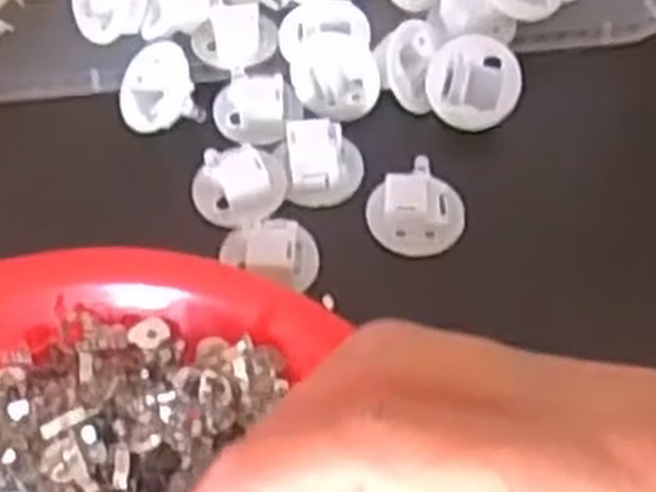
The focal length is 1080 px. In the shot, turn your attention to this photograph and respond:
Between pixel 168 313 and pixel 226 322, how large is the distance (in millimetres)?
19

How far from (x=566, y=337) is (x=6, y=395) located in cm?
31.4

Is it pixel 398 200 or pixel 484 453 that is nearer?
pixel 484 453

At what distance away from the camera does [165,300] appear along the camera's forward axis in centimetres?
34.0

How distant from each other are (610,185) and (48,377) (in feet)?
1.03

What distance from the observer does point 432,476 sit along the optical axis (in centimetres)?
17.2

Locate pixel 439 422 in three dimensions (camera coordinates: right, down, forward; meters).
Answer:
(0.018, 0.029, 0.176)

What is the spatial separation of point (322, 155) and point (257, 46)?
0.06m

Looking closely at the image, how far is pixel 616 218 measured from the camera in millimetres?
537

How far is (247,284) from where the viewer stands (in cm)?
33.6

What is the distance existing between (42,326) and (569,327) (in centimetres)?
29.9

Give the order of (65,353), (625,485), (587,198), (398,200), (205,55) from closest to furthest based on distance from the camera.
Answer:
(625,485)
(65,353)
(398,200)
(205,55)
(587,198)

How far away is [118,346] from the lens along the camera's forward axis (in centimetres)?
33.3

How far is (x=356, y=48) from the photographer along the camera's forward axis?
0.40 metres

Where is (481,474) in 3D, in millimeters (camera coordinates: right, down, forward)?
(24, 36, 170)

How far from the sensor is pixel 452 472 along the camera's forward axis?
0.17m

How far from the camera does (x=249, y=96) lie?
0.40 meters

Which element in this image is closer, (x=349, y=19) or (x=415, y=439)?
(x=415, y=439)

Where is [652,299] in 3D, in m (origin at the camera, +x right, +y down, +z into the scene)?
(0.156, 0.026, 0.530)

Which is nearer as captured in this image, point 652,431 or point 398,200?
point 652,431

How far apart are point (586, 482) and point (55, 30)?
1.021 ft

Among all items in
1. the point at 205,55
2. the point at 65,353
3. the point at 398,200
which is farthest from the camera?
the point at 205,55

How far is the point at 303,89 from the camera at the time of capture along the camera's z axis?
0.40 m
